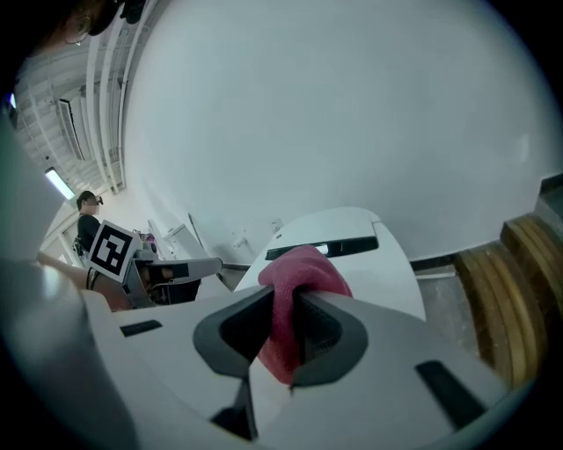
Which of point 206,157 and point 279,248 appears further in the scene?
point 206,157

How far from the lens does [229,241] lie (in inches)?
41.49

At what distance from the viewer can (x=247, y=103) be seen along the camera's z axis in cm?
43.3

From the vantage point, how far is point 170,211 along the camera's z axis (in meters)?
1.280

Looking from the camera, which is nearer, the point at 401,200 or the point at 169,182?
the point at 401,200

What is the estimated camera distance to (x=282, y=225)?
71.8cm

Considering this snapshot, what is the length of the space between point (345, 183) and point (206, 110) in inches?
30.23

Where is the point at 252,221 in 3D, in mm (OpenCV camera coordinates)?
(-187, -12, 800)

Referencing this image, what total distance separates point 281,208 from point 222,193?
41.0 cm

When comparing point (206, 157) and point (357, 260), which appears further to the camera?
point (206, 157)

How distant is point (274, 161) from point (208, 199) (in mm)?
599

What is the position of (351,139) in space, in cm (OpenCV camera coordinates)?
(23.5, -28.6, 37.9)

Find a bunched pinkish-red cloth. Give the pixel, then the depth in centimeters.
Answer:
[303, 271], 10.3 centimeters

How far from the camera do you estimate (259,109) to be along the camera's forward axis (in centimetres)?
43.5

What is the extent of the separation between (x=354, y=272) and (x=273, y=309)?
8.32 inches

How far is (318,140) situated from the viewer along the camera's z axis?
42.6 centimetres

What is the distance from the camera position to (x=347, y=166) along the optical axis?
436 millimetres

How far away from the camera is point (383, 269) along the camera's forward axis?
20.9 centimetres
